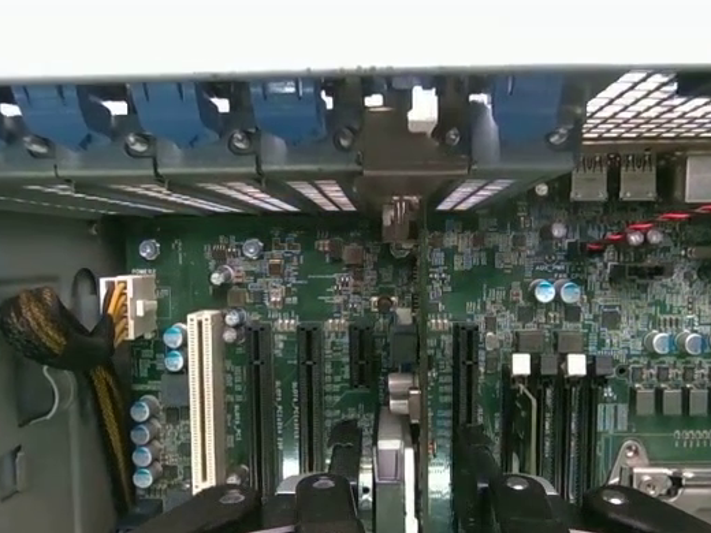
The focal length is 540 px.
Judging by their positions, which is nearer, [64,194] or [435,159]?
[435,159]

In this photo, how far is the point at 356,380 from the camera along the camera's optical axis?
0.208 m

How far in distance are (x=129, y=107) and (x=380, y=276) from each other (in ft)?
0.411

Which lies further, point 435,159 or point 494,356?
point 494,356

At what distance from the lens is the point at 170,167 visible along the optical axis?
0.351ft

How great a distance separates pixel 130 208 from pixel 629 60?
162mm

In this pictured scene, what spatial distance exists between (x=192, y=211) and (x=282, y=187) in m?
0.076

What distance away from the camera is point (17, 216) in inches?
6.57

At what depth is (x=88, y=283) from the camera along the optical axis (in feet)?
0.680

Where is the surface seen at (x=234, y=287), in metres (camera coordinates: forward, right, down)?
(0.217, -0.048, 0.009)

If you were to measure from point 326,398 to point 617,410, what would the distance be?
11.6 centimetres

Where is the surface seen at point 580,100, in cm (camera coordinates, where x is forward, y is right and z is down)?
(10.1, 4.3, -3.1)

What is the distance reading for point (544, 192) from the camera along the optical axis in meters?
0.199

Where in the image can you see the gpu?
(395, 450)

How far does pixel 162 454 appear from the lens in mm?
219

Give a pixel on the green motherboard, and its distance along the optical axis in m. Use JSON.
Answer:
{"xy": [707, 294], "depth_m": 0.205}

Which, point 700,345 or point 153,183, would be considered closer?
point 153,183

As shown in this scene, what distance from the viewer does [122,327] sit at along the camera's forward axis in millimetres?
193

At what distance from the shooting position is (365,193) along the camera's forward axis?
140 mm
